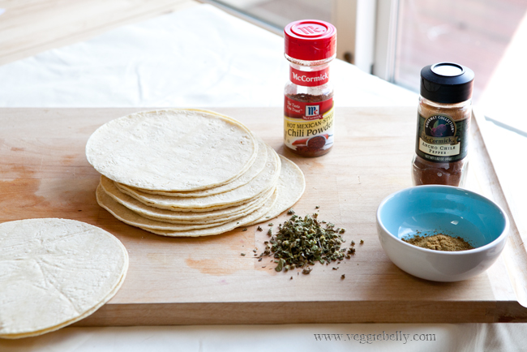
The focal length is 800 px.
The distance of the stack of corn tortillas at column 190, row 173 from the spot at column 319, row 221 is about 115 millimeters.
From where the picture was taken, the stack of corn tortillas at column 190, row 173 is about 674 millimeters away.
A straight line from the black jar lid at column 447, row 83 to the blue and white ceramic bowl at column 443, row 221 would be 109 millimeters long.
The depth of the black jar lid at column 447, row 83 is 613 millimeters.
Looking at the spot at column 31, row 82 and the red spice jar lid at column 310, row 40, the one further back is the spot at column 31, row 82.
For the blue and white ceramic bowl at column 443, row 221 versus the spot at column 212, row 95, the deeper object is the spot at column 212, row 95.
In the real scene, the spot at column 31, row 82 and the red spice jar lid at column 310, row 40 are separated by 388 millimeters, point to point.
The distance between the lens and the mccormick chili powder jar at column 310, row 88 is 730 millimeters.
